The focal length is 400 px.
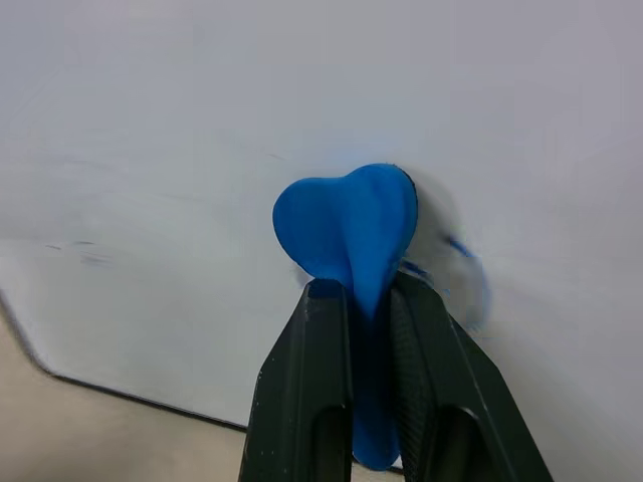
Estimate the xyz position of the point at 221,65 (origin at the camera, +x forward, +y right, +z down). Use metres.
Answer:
(0.091, -0.022, -0.040)

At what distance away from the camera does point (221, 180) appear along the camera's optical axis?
10.7cm

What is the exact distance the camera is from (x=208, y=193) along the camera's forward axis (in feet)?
0.359

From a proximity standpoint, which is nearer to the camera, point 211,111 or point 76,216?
point 211,111

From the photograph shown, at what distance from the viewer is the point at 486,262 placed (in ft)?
0.319

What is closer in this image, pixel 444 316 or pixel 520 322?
pixel 444 316

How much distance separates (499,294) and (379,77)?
0.061m

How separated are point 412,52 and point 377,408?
0.076m

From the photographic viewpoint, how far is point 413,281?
0.085 m

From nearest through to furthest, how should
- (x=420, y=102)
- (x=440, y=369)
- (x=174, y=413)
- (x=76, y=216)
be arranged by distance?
(x=440, y=369) < (x=420, y=102) < (x=76, y=216) < (x=174, y=413)

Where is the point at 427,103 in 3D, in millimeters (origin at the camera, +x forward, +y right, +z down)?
(85, 24, -29)

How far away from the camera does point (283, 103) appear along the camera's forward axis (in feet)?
0.304

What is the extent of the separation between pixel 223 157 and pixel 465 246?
0.215 ft

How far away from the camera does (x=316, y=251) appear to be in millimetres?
93

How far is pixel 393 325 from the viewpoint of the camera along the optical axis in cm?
8.3

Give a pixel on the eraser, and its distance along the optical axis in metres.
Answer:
[351, 235], 0.089 metres

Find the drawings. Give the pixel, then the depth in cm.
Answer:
(457, 245), 9.8 cm

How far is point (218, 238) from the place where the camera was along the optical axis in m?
0.116

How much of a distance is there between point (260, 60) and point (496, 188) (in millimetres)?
60
